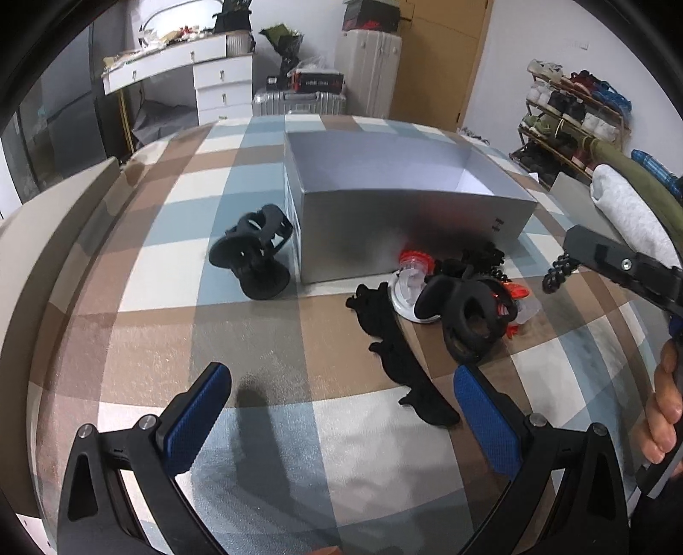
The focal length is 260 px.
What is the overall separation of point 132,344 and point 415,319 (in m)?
0.173

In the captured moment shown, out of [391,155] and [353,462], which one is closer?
[353,462]

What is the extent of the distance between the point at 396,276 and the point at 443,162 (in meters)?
0.141

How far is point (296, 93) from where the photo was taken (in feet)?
3.287

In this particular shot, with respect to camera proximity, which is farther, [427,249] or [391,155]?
[391,155]

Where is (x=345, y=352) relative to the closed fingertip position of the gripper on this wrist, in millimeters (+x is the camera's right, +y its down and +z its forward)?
(2, -3, 5)

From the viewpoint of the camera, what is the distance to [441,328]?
0.496 ft

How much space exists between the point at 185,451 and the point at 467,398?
10.6 centimetres

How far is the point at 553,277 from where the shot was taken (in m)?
0.113

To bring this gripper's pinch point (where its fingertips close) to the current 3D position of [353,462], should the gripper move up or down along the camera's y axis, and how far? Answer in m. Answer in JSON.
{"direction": "down", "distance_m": 0.042}

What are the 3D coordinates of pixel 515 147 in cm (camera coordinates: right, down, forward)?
(126.7, -105.3, 138.4)

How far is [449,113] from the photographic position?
5.824ft

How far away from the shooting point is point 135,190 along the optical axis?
220 mm

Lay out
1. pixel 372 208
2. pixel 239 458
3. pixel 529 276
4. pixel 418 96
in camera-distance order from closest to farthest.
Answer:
pixel 239 458, pixel 372 208, pixel 529 276, pixel 418 96

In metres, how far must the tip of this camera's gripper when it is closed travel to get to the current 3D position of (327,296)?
0.043

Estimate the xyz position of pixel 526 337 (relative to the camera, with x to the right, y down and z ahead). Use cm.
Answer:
(13.3, 3.3, 15.4)

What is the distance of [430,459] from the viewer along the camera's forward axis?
0.103 metres

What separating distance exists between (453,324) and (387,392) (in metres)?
0.049

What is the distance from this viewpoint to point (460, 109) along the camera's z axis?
1735 millimetres

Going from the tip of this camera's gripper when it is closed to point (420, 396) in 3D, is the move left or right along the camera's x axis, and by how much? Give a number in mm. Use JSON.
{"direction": "right", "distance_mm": 39}

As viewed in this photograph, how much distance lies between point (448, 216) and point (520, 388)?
0.118 m

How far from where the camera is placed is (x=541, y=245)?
0.769ft

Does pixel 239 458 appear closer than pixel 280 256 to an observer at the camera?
Yes

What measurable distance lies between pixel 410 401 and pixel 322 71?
1.426 meters

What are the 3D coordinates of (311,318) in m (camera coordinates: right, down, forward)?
(-0.017, 0.015, 0.147)

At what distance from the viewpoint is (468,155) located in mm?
213

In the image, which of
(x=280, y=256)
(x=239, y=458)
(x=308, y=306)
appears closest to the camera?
(x=239, y=458)
